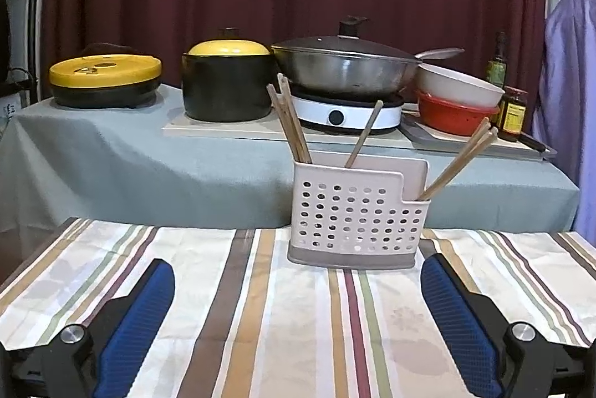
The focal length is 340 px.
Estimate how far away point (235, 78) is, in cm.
67.9
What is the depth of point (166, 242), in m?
0.48
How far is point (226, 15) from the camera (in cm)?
100.2
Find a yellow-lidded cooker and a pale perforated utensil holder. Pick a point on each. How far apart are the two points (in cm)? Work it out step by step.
Yellow-lidded cooker: pixel (90, 81), depth ~ 61.5 cm
Pale perforated utensil holder: pixel (361, 217), depth ~ 43.1 cm
Difference across the image ~ 58.3 cm
Depth difference = 61.5 - 43.1 = 18.4 cm
Straight-line distance = sqrt(difference across the image**2 + depth difference**2) = sqrt(58.3**2 + 18.4**2) = 61.1 cm
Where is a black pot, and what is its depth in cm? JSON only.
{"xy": [225, 76], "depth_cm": 67.0}
